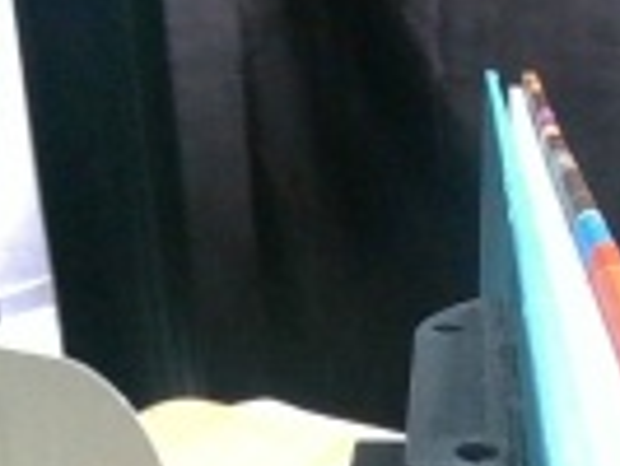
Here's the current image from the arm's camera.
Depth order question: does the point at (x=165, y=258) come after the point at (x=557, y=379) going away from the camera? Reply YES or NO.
YES
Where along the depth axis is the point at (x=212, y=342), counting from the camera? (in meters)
It's 1.74 m away.
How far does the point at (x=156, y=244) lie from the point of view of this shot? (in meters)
It's about 1.64 m away.
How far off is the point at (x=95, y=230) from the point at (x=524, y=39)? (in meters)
approx 0.73 m
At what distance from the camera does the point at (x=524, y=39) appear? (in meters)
Its depth is about 1.36 m.
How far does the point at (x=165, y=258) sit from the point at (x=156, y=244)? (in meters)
Looks like 0.03 m.
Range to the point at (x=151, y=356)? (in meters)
Maybe 1.69 m.
